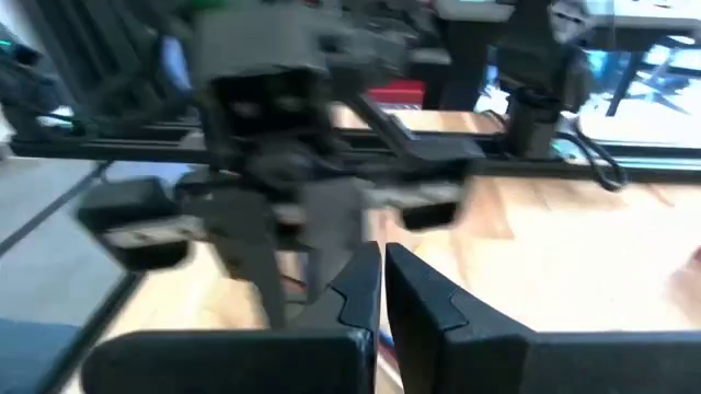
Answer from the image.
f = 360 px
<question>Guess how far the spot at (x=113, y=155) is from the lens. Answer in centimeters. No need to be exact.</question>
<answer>44cm</answer>
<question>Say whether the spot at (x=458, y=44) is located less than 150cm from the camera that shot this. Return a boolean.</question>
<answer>true</answer>
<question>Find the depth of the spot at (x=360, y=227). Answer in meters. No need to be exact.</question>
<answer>0.16m</answer>
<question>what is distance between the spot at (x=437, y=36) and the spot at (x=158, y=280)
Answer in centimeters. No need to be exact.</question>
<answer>69cm</answer>
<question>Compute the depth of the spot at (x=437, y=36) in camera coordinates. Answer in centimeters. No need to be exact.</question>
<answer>73cm</answer>
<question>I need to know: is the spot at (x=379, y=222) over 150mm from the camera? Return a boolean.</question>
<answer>true</answer>
